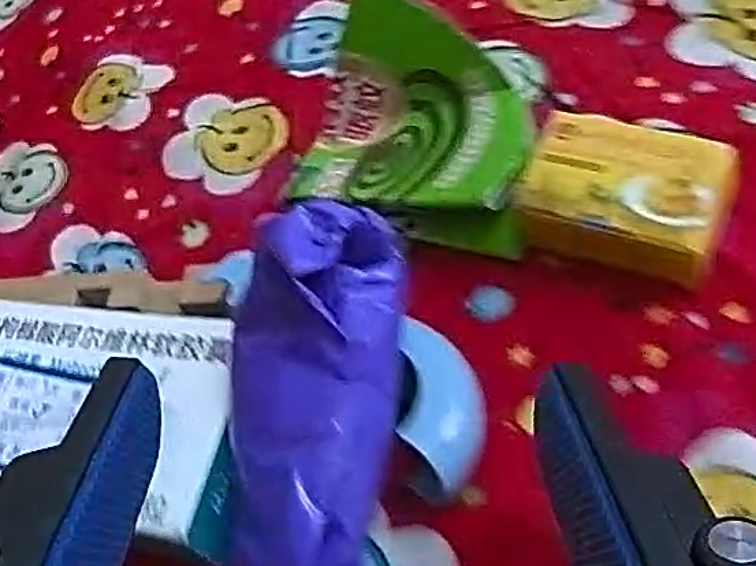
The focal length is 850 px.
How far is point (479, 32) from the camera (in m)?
0.238
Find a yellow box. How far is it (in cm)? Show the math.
Pixel: (604, 189)
Edge pixels: (607, 265), (640, 126)
Apparent size = sqrt((640 - 607)**2 + (265 - 126)**2) = 143 px
Actual size ~ 3.0 cm
Depth = focal length * actual size / apparent size = 850 * 3.0 / 143 = 17.8 cm
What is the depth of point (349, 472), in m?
0.135
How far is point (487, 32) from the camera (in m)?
0.237
